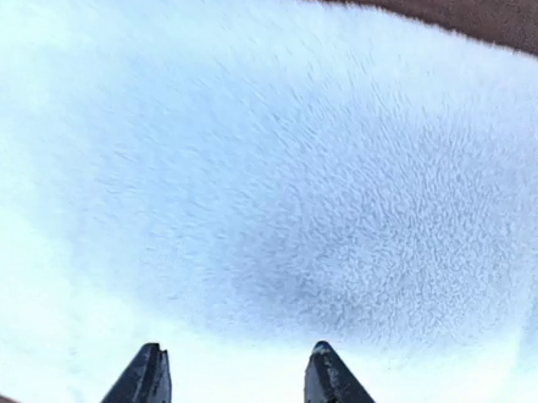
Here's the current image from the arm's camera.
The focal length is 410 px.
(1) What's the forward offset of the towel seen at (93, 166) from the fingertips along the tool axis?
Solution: The towel seen at (93, 166): 5.4 cm.
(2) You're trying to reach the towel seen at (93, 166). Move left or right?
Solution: Looks like left.
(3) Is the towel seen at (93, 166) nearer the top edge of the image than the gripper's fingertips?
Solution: Yes.
